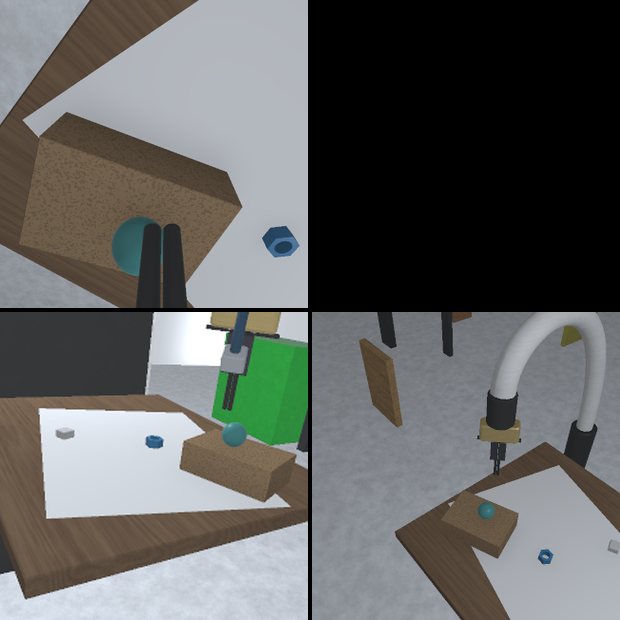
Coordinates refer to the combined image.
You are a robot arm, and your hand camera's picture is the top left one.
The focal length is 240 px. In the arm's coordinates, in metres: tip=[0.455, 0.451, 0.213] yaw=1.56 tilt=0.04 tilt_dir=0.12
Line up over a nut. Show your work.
Nut: at (278, 236)
Spot straight below the gripper: (162, 120)
Offset right in the picture ≈ 0.132 m
Offset up in the picture ≈ -0.136 m
Picture right, in the arm's axes = (cos(yaw), sin(yaw)) = (cos(1.56), sin(1.56)) = (0.011, 1.000)
Picture up, in the arm's axes = (-sin(yaw), cos(yaw)) = (-1.000, 0.011)
Move = offset right × picture right + offset up × picture up = 0.132 × (0.011, 1.000) + (-0.136) × (-1.000, 0.011) = (0.137, 0.131) m
Goal = tip + move = (0.455, 0.451) + (0.137, 0.131) = (0.592, 0.582) m
Length of the move = √(0.137² + 0.131²) = 0.190 m
Lined up before the move (within 0.02 m)? 0.190 ≥ 0.02, so no
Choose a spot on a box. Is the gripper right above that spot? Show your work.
Box: at (118, 188)
Spot straight below the gripper: (162, 120)
Offset right in the picture ≈ -0.035 m
Offset up in the picture ≈ -0.036 m
Picture right, in the arm's axes = (cos(yaw), sin(yaw)) = (cos(1.56), sin(1.56)) = (0.011, 1.000)
Picture up, in the arm's axes = (-sin(yaw), cos(yaw)) = (-1.000, 0.011)
Move = offset right × picture right + offset up × picture up = -0.035 × (0.011, 1.000) + (-0.036) × (-1.000, 0.011) = (0.036, -0.035) m
Goal = tip + move = (0.455, 0.451) + (0.036, -0.035) = (0.491, 0.416) m
Length of the move = √(0.036² + (-0.035)²) = 0.050 m
Lined up (within 0.02 m)? 0.050 ≥ 0.02, so no
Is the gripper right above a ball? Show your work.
Ball: at (131, 244)
Spot straight below the gripper: (162, 120)
Offset right in the picture ≈ -0.021 m
Offset up in the picture ≈ -0.059 m
Picture right, in the arm's axes = (cos(yaw), sin(yaw)) = (cos(1.56), sin(1.56)) = (0.011, 1.000)
Picture up, in the arm's axes = (-sin(yaw), cos(yaw)) = (-1.000, 0.011)
Move = offset right × picture right + offset up × picture up = -0.021 × (0.011, 1.000) + (-0.059) × (-1.000, 0.011) = (0.059, -0.022) m
Goal = tip + move = (0.455, 0.451) + (0.059, -0.022) = (0.514, 0.429) m
Length of the move = √(0.059² + (-0.022)²) = 0.063 m
Lined up (within 0.02 m)? 0.063 ≥ 0.02, so no
